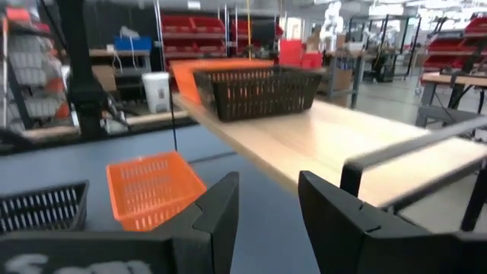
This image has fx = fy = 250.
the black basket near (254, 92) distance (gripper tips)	7.2 inches
